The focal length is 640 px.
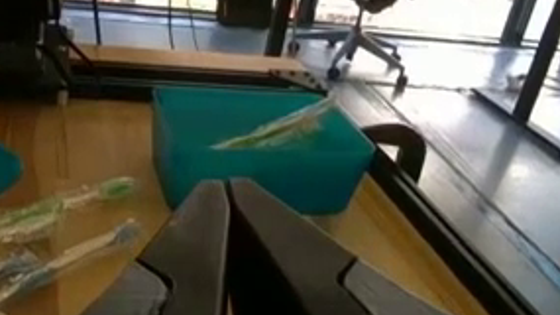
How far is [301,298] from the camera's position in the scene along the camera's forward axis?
6.8cm

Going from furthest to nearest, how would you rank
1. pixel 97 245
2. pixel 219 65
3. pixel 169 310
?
pixel 219 65 > pixel 97 245 > pixel 169 310

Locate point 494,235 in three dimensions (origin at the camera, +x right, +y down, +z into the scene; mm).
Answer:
(714, 256, 2363)

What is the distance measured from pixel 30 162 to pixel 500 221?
2.15 meters

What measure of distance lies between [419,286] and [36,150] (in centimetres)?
35.0

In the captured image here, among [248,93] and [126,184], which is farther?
[248,93]

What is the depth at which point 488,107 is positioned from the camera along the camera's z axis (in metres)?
3.47

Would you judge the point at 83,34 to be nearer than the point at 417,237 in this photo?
No

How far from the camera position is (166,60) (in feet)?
2.67

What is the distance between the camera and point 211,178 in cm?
53.2

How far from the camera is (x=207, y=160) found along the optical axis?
52.2 centimetres

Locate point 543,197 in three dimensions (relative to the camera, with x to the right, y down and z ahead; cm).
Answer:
(99.6, 14.4, 268.4)

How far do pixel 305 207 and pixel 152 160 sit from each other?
0.15 meters

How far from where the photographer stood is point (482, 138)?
10.133ft

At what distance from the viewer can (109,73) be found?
2.405 feet

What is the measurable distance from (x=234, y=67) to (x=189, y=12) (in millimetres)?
2871

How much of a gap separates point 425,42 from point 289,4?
1580mm

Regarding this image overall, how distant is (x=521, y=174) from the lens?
285.0cm

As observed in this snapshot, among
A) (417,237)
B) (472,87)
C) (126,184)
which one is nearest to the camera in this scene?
(126,184)

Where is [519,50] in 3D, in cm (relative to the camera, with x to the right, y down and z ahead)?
(150.2, -69.9, 431.4)

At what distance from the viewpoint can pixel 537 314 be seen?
1.672 ft

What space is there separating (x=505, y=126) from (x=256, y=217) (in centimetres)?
338.7

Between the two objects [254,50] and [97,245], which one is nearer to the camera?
[97,245]
